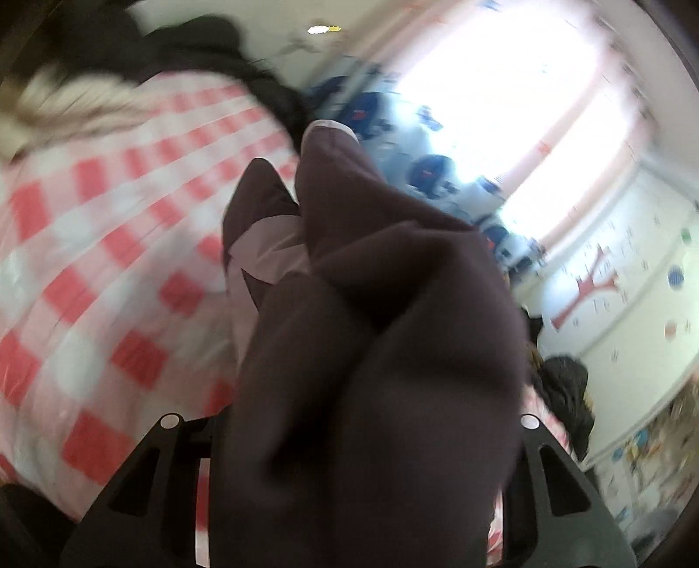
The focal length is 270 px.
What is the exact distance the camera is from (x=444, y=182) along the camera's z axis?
116.8 centimetres

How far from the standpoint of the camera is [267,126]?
0.683 meters

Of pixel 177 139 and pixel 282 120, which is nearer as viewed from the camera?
pixel 177 139

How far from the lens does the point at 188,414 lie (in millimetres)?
183

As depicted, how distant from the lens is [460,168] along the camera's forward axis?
1.119m

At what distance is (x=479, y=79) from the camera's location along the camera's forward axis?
32.79 inches

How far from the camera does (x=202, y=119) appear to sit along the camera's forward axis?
461 mm

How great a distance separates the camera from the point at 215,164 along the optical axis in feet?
1.571

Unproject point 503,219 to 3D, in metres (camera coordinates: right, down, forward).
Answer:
(0.860, -0.363, 1.279)

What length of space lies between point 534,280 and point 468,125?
1220 mm

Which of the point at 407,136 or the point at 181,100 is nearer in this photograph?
the point at 181,100

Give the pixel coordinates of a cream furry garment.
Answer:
[65, 101]

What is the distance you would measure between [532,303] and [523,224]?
2.220 ft

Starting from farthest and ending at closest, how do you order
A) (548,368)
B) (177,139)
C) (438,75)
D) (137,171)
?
1. (548,368)
2. (438,75)
3. (177,139)
4. (137,171)

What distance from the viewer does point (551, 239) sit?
1313 mm

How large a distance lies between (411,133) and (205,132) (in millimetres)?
872

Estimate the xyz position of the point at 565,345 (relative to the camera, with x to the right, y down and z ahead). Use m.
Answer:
(1.427, 0.395, 1.307)

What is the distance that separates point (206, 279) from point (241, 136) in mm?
468

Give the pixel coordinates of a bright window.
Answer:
(502,88)
